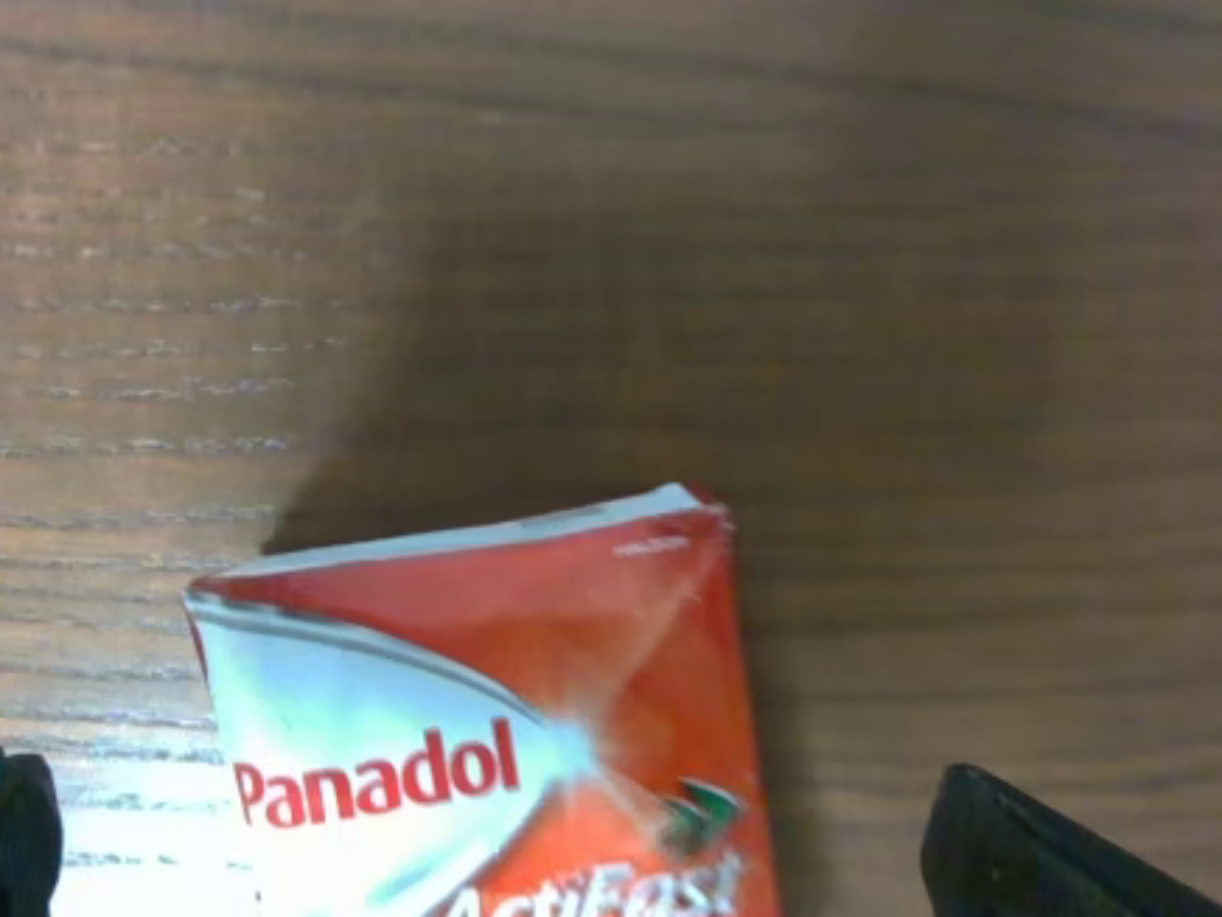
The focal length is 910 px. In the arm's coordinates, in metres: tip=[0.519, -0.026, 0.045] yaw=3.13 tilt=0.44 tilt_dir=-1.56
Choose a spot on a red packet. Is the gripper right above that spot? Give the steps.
Red packet: at (477, 685)
Going straight down, the gripper lands at: (491, 789)
Error right in the picture ≈ -0.002 m
Error up in the picture ≈ 0.012 m
Picture right, in the arm's axes = (cos(yaw), sin(yaw)) = (cos(3.13), sin(3.13)) = (-1.000, 0.012)
Picture up, in the arm's axes = (-sin(yaw), cos(yaw)) = (-0.012, -1.000)
Move = error right × picture right + error up × picture up = -0.002 × (-1.000, 0.012) + 0.012 × (-0.012, -1.000) = (0.002, -0.012) m
Goal = tip + move = (0.519, -0.026) + (0.002, -0.012) = (0.521, -0.038) m
Length of the move = √(0.002² + (-0.012)²) = 0.012 m
Lined up (within 0.02 m)? 0.012 < 0.02, so yes
